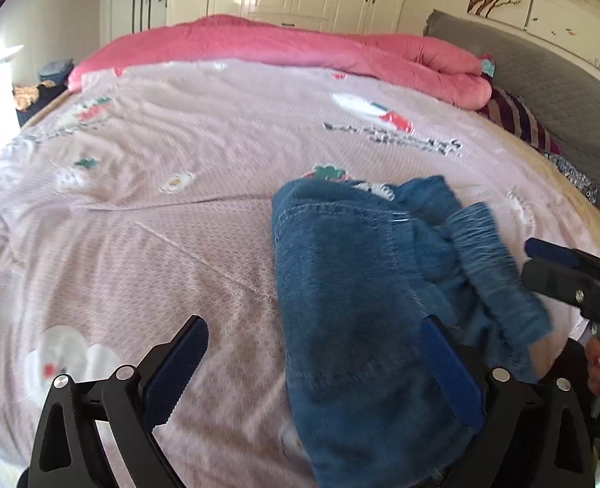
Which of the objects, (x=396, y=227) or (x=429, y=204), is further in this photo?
(x=429, y=204)

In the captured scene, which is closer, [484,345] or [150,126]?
[484,345]

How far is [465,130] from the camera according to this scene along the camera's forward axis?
1.583ft

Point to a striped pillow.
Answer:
(520, 120)

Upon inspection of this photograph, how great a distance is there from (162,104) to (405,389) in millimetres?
485

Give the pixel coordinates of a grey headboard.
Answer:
[567, 103]

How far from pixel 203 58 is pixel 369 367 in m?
0.75

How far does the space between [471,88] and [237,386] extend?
1259mm

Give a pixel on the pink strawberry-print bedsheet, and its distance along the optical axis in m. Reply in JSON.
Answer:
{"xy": [163, 231], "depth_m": 0.187}

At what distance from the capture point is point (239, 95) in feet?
1.30

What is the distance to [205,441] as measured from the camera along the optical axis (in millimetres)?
103

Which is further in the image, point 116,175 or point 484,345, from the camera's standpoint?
point 116,175

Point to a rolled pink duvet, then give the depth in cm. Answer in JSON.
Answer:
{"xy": [295, 49], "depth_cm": 56.2}

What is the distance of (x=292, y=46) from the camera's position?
55.9 centimetres

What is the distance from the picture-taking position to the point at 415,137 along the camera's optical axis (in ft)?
1.29

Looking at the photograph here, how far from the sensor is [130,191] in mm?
215

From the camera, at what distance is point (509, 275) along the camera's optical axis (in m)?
0.11

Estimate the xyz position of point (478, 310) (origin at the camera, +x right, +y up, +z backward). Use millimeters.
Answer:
(96, -36, -113)

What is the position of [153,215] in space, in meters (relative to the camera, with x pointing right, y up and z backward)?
(-0.125, 0.025, -0.198)

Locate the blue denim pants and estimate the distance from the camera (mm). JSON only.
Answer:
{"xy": [353, 299], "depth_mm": 124}

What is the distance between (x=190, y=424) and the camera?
10.7 cm

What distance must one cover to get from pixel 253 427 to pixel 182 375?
0.06 metres
